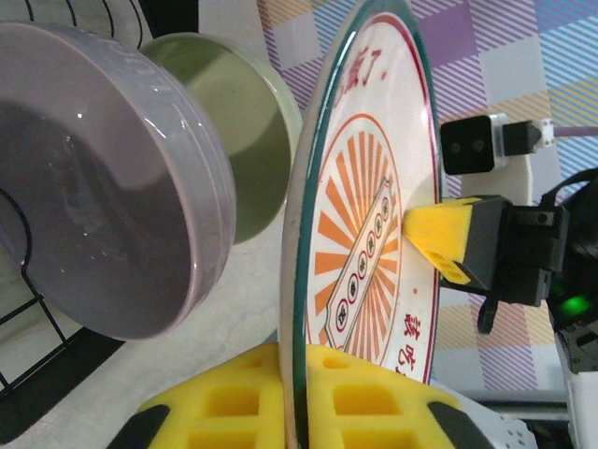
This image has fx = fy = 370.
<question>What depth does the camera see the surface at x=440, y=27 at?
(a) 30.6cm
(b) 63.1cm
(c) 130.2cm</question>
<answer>(b)</answer>
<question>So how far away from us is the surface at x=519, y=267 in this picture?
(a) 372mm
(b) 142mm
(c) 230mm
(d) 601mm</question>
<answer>(c)</answer>
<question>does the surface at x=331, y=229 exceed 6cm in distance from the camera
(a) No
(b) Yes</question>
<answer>(b)</answer>
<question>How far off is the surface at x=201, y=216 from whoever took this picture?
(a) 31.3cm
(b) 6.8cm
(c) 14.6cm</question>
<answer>(c)</answer>
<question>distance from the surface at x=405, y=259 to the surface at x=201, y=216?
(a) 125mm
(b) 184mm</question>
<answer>(a)</answer>
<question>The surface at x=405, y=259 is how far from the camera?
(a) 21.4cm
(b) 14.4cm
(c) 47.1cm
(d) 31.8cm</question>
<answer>(a)</answer>
